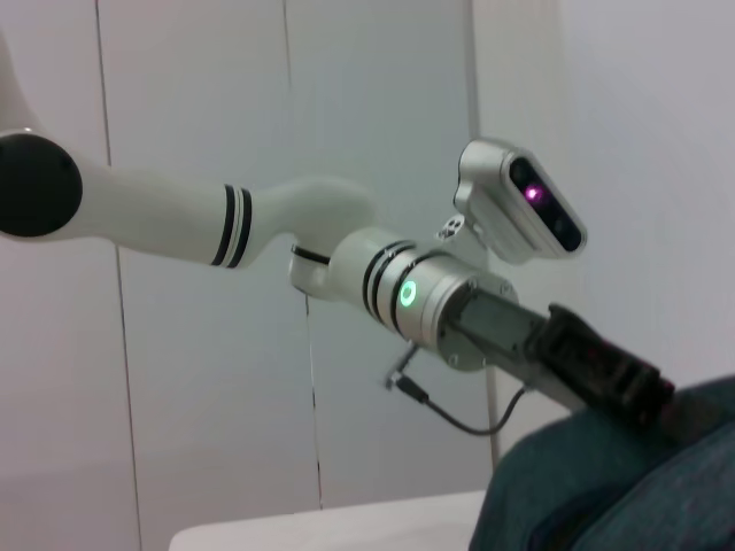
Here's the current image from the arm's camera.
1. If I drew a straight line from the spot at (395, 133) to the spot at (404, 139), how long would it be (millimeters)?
The Euclidean distance from the spot at (395, 133) to the spot at (404, 139) measures 21 mm.
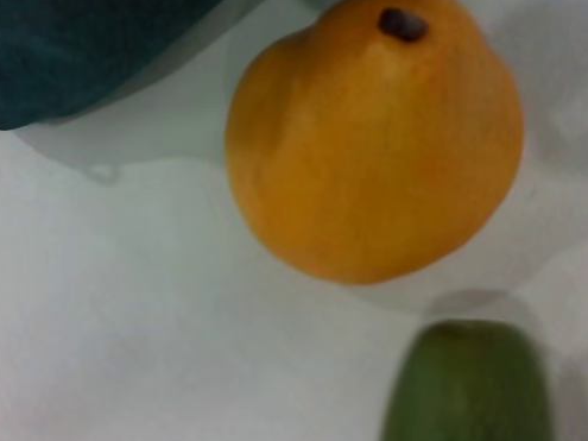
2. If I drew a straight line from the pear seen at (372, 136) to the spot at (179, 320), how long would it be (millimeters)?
The Euclidean distance from the pear seen at (372, 136) to the spot at (179, 320) measures 99 mm.
